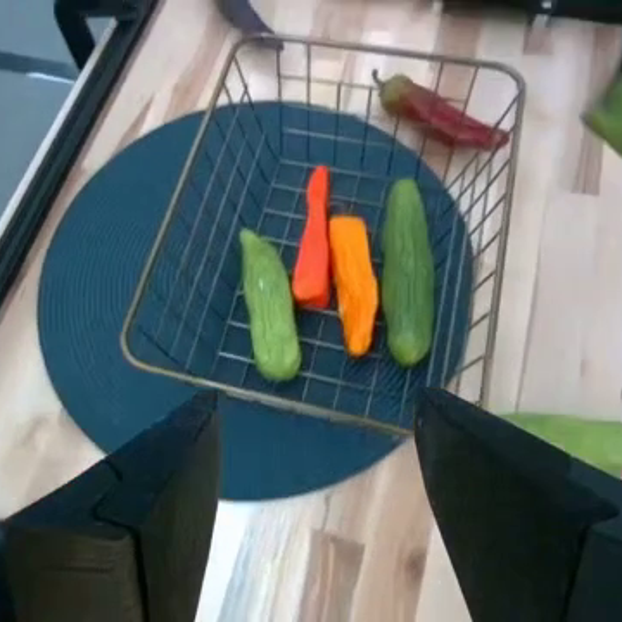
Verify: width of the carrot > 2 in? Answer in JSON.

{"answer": false}

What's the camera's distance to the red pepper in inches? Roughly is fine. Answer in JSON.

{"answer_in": 19}

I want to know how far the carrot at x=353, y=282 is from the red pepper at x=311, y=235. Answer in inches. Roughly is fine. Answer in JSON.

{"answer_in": 2}

